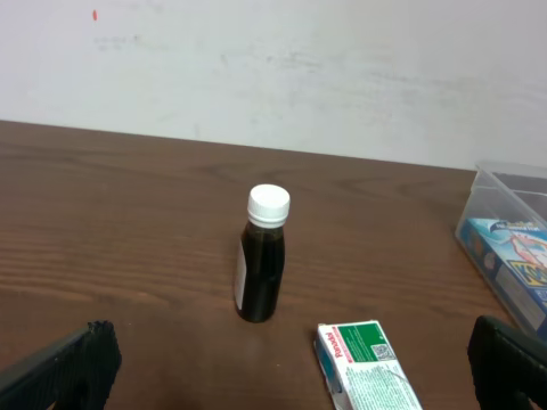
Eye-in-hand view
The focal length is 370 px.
Query: would 24 centimeters of forward travel leave the gripper short of the bottle
Yes or no?
Result: no
Query: How much does the wrist need to advance for the fingertips to be even with the box at (367, 382)? Tell me briefly.
Result: Around 9.6 centimeters to go.
Query: I need to line up with the box at (367, 382). How far sideways? Tell me briefly.
Result: Should be 5.5 centimeters right.
Query: What is the distance between the camera and the white cap? Answer in a sentence.
Result: It's roughly 25.9 centimeters from the lens.
